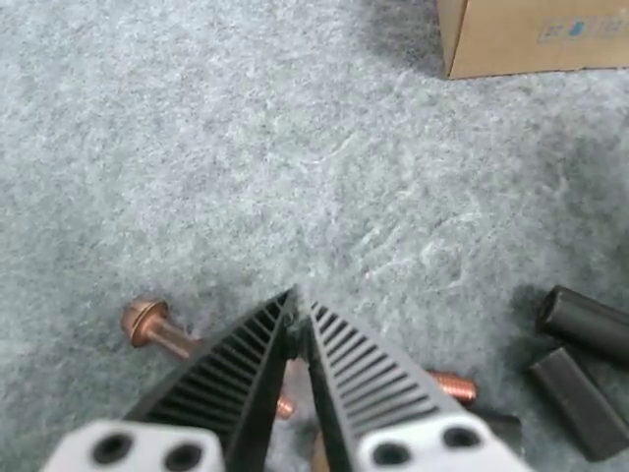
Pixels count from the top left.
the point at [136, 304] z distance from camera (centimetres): 17.6
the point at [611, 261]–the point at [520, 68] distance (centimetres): 9.1
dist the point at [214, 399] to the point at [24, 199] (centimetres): 17.8
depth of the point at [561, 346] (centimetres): 14.7
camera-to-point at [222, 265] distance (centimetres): 18.6
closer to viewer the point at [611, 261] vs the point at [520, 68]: point at [611, 261]
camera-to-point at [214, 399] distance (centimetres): 8.8
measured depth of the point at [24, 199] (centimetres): 21.2
